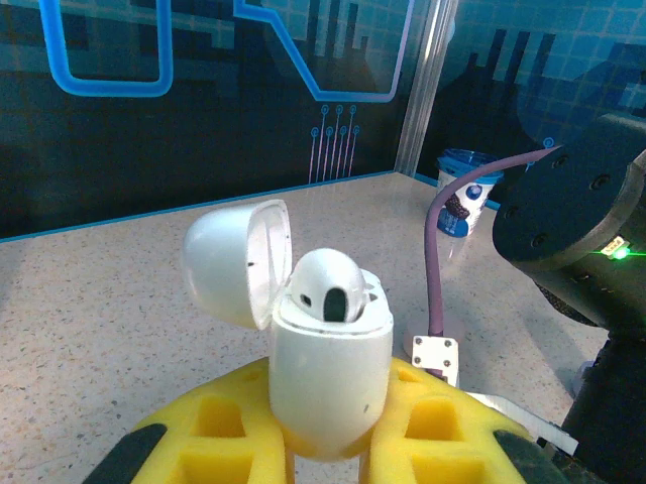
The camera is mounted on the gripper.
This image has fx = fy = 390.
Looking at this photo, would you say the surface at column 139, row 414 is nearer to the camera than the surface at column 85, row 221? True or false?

True

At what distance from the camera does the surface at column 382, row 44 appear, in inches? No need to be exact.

28

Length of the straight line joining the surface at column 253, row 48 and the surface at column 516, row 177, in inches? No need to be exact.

21

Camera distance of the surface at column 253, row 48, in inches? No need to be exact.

22

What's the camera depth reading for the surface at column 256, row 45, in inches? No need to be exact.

22

